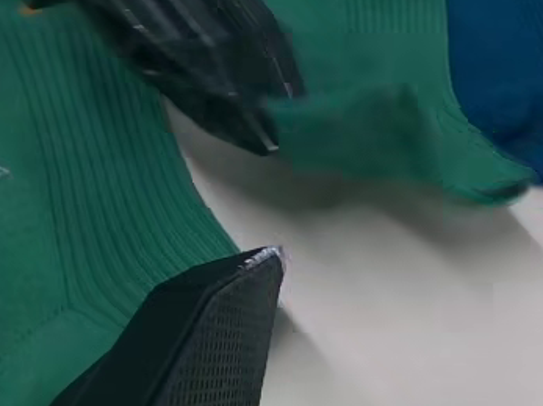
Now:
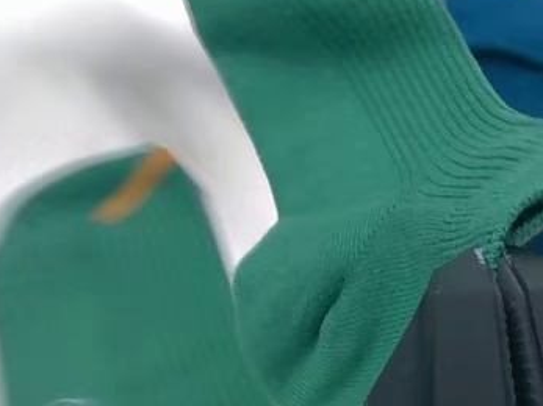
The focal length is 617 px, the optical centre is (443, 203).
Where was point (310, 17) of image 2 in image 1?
moved
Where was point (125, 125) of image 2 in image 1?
out of view
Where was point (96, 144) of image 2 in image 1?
out of view
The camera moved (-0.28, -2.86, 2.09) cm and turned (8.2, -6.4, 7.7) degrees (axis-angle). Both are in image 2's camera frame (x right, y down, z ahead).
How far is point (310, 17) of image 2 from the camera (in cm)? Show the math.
Match in image 1: it moved, so can't triangulate
Depth ~ 19.6 cm
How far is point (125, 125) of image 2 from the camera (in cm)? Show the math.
Match in image 1: out of view, so can't triangulate
Depth ~ 29.4 cm
